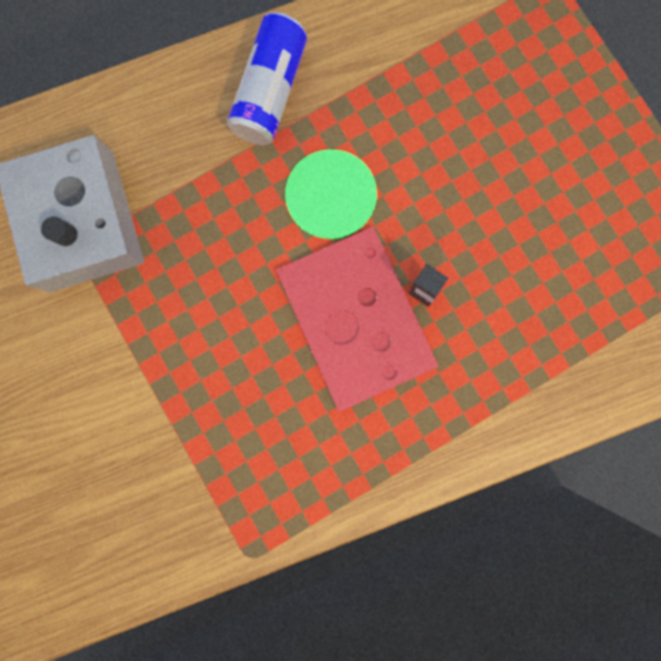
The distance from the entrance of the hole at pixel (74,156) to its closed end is 0.6 cm.
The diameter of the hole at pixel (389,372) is 1.7 cm.
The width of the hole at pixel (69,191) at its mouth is 3.4 cm.
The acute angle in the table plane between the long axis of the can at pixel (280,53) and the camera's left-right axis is 73 degrees.
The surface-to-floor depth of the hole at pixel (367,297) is 0.7 cm.
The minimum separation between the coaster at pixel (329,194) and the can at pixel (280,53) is 3.6 cm.
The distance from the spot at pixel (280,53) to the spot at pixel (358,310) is 29.2 cm.
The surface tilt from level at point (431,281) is 1 degree.
